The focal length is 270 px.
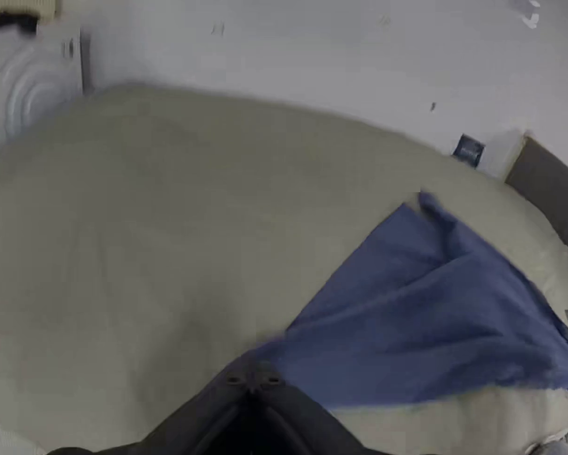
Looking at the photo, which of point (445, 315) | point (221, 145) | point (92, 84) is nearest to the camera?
point (445, 315)

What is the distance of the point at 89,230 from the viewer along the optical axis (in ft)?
0.921

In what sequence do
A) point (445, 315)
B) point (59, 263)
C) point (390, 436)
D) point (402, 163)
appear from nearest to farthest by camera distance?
point (390, 436), point (59, 263), point (445, 315), point (402, 163)

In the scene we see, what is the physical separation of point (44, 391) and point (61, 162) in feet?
1.416

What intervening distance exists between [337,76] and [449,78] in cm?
53.8

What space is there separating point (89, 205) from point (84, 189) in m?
0.052

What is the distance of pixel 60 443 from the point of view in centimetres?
10.7

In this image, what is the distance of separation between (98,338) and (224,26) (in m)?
1.147

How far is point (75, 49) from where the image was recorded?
713 mm

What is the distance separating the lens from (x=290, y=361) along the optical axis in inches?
8.42

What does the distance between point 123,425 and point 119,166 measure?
0.405 m

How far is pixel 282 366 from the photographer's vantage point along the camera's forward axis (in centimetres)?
20.7

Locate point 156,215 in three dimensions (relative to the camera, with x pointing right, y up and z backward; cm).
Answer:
(-16.9, 1.8, -32.7)

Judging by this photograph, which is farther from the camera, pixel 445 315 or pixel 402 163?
pixel 402 163

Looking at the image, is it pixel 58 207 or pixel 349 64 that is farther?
pixel 349 64

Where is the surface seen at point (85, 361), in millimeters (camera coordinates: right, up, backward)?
(-175, -116, -169)

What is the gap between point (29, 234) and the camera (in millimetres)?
247

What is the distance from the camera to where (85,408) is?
0.139 m

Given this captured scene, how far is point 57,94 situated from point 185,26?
1.924 ft

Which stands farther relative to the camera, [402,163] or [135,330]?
[402,163]

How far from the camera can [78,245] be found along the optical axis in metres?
0.259

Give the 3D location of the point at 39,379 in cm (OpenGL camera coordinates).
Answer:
(-21.6, -13.1, -13.9)

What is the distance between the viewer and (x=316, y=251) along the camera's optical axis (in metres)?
0.341
